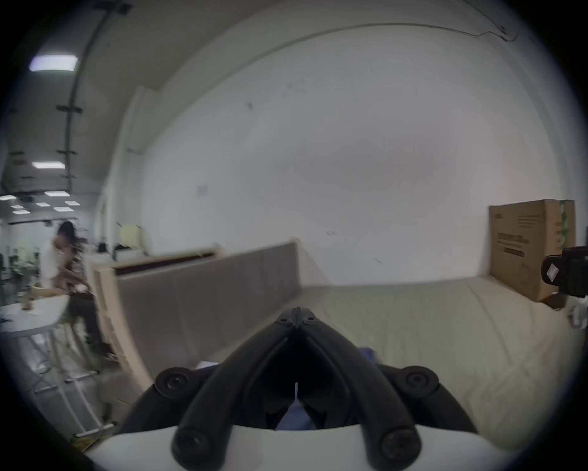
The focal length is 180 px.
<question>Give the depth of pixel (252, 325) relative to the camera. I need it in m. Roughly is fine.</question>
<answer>0.74 meters.</answer>
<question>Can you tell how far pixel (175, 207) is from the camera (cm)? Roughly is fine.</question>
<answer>203 centimeters.</answer>
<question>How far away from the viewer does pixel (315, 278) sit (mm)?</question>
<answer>1303 millimeters.</answer>
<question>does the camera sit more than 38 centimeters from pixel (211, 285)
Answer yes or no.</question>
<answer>Yes.</answer>
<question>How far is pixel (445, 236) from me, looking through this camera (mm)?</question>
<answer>901 millimeters.</answer>
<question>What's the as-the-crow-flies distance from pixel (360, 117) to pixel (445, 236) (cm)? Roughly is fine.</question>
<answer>105 centimeters.</answer>
